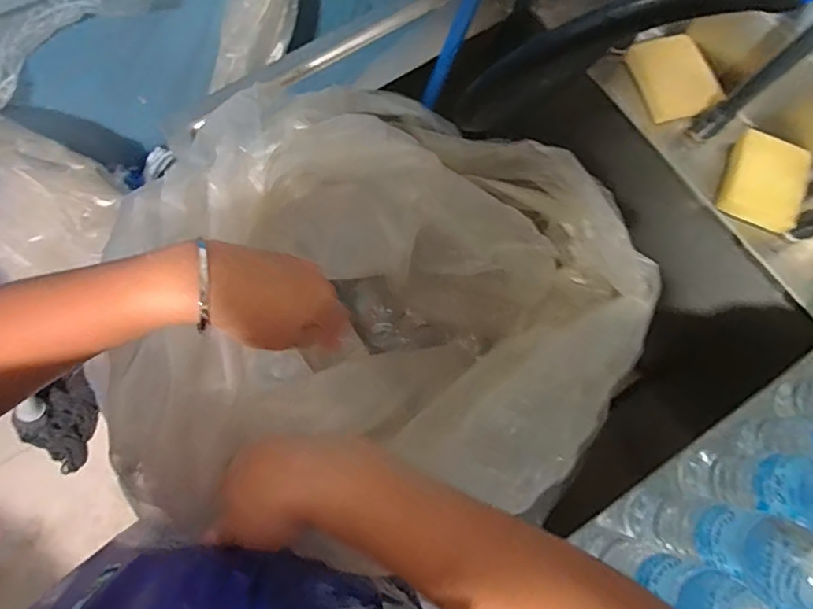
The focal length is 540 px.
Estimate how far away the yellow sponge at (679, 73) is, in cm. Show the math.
Edge pixels: (655, 38), (692, 118)
Actual size ≈ 10.5 cm
Apparent size = sqrt((692 - 655)^2 + (118 - 38)^2) = 88 px
Distance = focal length * actual size / apparent size = 540 * 10.5 / 88 = 64.4 cm
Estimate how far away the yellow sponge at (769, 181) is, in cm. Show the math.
Edge pixels: (779, 138), (750, 225)
Actual size ≈ 10.2 cm
Apparent size = sqrt((779 - 750)^2 + (225 - 138)^2) = 92 px
Distance = focal length * actual size / apparent size = 540 * 10.2 / 92 = 59.9 cm
